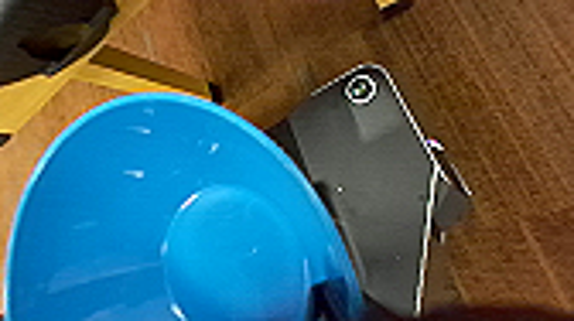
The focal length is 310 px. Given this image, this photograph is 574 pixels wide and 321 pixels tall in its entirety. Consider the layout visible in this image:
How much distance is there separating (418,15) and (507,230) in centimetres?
56.9

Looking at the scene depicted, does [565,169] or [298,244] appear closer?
[298,244]

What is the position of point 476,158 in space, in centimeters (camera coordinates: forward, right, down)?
(73.2, 45.2, -0.4)

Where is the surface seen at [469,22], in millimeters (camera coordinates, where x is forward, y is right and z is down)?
(742, 442, -334)

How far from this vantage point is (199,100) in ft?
0.422

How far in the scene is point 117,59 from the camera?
2.570 feet

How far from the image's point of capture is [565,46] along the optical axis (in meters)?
0.654

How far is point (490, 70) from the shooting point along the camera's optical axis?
2.364 feet

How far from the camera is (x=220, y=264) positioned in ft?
0.571

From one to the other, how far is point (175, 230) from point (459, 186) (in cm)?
51.7

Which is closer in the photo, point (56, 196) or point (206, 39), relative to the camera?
point (56, 196)

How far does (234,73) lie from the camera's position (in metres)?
1.116

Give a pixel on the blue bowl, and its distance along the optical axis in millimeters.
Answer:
(172, 230), 190 millimeters

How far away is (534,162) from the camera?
678 mm

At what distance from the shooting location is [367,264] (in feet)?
1.791

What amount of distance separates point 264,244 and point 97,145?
9.7 cm

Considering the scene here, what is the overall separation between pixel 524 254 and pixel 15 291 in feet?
2.832

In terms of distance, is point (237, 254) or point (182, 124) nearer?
point (182, 124)
